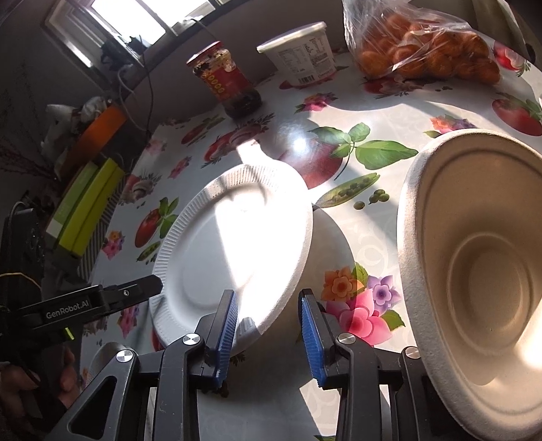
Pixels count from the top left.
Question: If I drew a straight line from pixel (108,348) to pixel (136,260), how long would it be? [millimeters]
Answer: About 129 mm apart.

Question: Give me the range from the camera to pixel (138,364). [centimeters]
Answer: I'd say 5.8 cm.

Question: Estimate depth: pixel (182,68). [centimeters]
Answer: I'd estimate 45.6 cm.

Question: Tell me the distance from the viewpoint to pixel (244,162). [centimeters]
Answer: I'd say 25.0 cm.

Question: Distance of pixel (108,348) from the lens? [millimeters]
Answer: Roughly 173 mm.

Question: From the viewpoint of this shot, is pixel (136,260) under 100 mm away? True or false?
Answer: false

